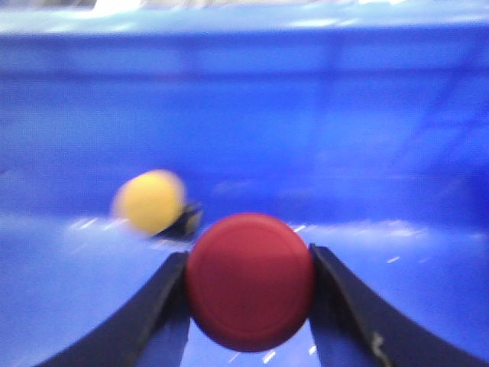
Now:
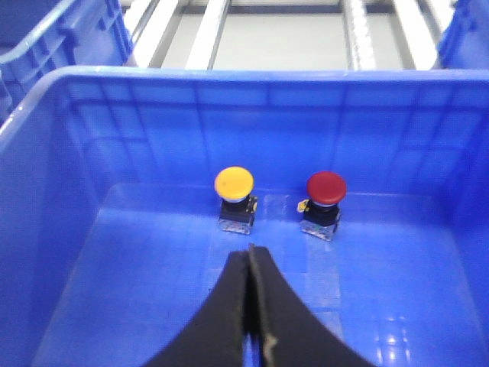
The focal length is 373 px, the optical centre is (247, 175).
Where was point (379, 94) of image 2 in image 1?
[401, 50]
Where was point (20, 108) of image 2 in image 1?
out of view
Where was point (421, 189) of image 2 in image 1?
[447, 171]
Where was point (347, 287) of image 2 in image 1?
hidden
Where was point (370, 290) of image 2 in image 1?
hidden
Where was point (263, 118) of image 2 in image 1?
[191, 91]
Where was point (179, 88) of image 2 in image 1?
[21, 48]
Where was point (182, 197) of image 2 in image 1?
[100, 190]
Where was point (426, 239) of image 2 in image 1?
[450, 250]
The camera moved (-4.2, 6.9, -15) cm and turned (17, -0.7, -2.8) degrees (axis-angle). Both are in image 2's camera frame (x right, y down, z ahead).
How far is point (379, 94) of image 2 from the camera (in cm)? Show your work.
Same point in image 1: (401, 50)
Lens distortion: small
Without the rotation = (401, 50) rotated by (-17, 0.7, 2.8) degrees = (402, 172)
Parallax in y = 172 - 94 = 78 px
Pixels from centre = 172 - 175 = -3 px
Depth = (focal length · move down - pixels from centre · move ahead) / parallax = (373 · 6.9 - (-3) · (-15)) / 78 = (2573.7 - 45) / 78 = 2528.7 / 78 = 32.4 cm
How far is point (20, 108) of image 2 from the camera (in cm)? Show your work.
Same point in image 1: out of view, so can't triangulate
Depth ≈ 31.6 cm
